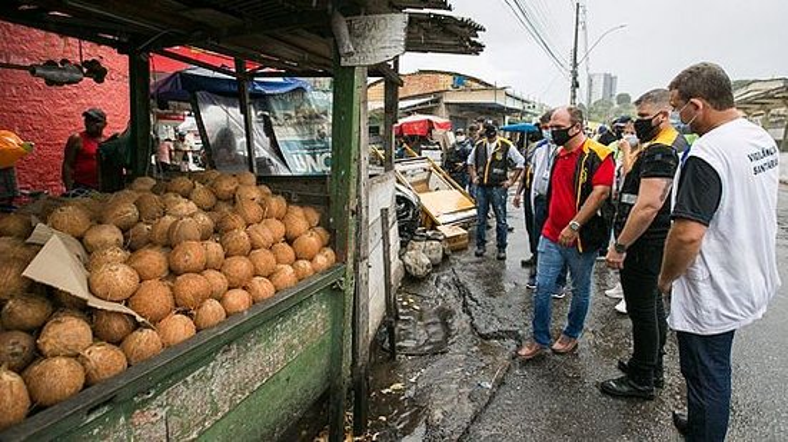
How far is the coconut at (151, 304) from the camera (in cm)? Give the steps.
Opposite edges: (167, 282), (142, 317)
Real span ≈ 18.0 cm
Apparent span = √((167 − 142)² + (317 − 282)²) = 43 px
Focal length ≈ 470 px
Depth = focal length × real span ÷ apparent span = 470 × 18.0 ÷ 43 = 196.7 cm
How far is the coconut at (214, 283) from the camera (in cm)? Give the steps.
Opposite edges: (206, 269), (219, 299)
Real span ≈ 15.9 cm
Apparent span = √((219 − 206)² + (299 − 269)²) = 33 px
Depth = focal length × real span ÷ apparent span = 470 × 15.9 ÷ 33 = 226.5 cm
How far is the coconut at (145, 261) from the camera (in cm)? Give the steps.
Opposite edges: (127, 263), (168, 263)
Real span ≈ 18.6 cm
Apparent span = 168 − 127 = 41 px
Depth = focal length × real span ÷ apparent span = 470 × 18.6 ÷ 41 = 213.2 cm
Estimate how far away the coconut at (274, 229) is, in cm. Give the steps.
Opposite edges: (267, 218), (282, 241)
Real span ≈ 16.3 cm
Apparent span = √((282 − 267)² + (241 − 218)²) = 27 px
Depth = focal length × real span ÷ apparent span = 470 × 16.3 ÷ 27 = 283.7 cm
